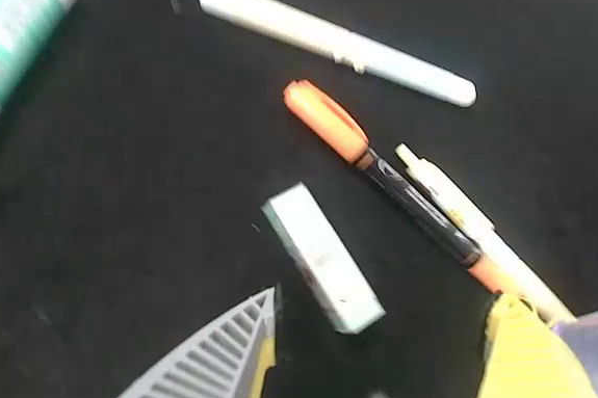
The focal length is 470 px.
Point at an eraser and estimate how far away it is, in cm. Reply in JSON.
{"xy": [322, 259], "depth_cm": 19.0}
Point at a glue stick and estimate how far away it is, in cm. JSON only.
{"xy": [21, 12], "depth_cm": 18.1}
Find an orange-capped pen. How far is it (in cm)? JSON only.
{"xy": [385, 174], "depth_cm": 21.6}
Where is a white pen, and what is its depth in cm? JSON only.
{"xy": [333, 37], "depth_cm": 22.5}
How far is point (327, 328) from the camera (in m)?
0.196
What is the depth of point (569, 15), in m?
0.301
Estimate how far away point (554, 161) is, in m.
0.262
